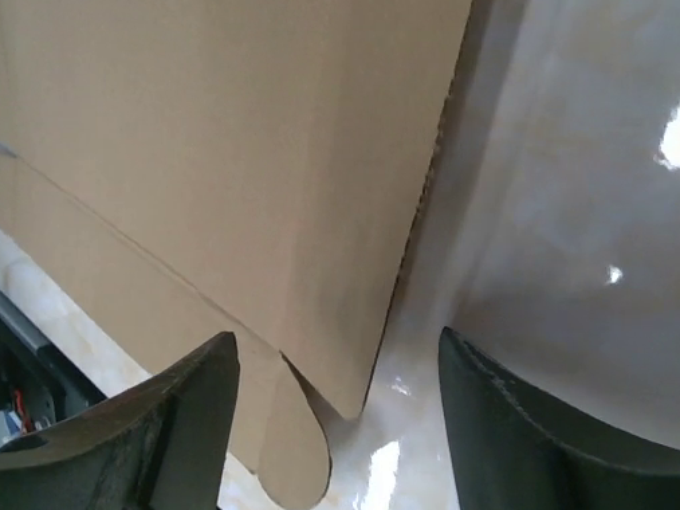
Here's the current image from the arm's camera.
<question>Range to the cardboard located at [219, 120]? Round it.</question>
<answer>0.20m</answer>
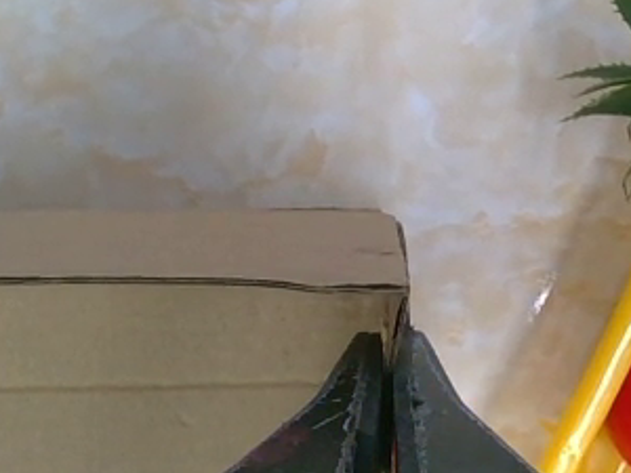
<question>Range to the spot at pixel [289, 392]? Round it.</question>
<answer>0.16m</answer>
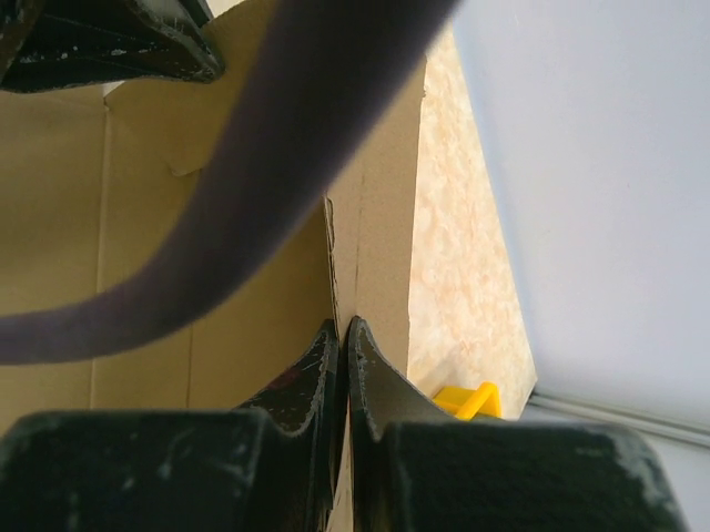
<question>Range to the spot at pixel [52, 305]? Round it.</question>
<answer>0.23m</answer>
